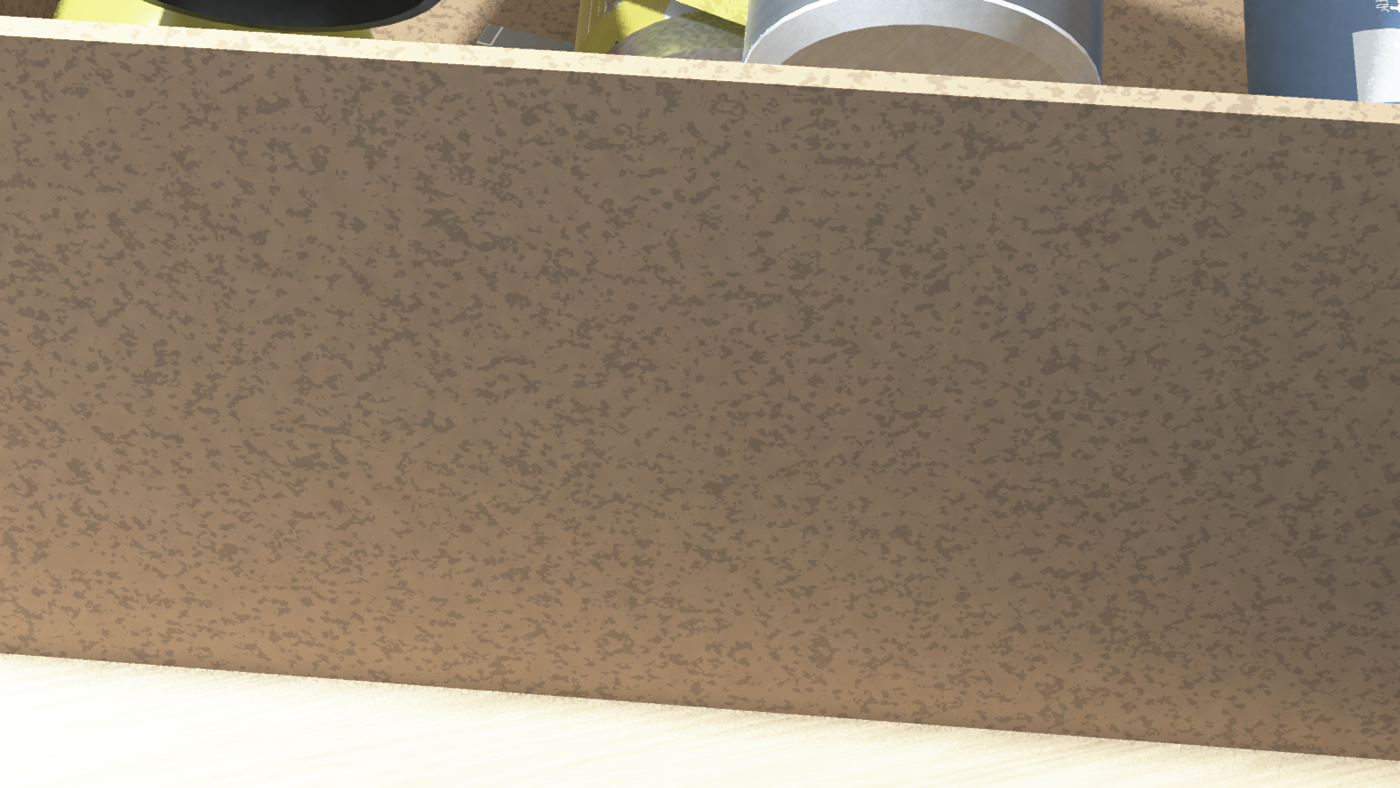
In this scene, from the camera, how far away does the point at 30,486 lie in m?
0.541

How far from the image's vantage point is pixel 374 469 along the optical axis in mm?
528

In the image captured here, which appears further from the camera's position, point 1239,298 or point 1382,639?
point 1382,639

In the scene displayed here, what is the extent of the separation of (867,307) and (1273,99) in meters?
0.081

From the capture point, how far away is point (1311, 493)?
20.01 inches

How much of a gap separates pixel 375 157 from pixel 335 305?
0.038 metres

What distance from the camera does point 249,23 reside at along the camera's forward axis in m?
0.601

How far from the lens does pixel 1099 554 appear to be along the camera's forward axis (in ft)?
1.726

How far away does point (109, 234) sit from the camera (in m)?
0.488

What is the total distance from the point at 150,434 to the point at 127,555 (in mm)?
38

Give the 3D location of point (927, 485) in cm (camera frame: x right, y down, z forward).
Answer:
(4.3, 1.7, 51.6)

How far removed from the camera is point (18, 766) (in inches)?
22.12

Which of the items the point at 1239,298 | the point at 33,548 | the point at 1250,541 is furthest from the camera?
the point at 33,548

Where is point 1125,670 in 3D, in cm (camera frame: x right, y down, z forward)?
(8.5, 5.5, 55.1)

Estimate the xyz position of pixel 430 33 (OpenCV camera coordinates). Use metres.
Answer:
(-0.071, -0.094, 0.719)

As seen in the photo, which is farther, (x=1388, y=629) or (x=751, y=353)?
(x=1388, y=629)

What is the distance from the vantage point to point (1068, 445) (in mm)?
505

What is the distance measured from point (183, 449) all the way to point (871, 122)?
0.520 feet

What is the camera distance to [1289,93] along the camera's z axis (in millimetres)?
561

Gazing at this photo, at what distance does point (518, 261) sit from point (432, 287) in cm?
1.8

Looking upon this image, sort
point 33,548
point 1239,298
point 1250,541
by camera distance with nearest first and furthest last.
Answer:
1. point 1239,298
2. point 1250,541
3. point 33,548

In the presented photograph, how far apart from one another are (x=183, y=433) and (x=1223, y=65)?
1.030 feet
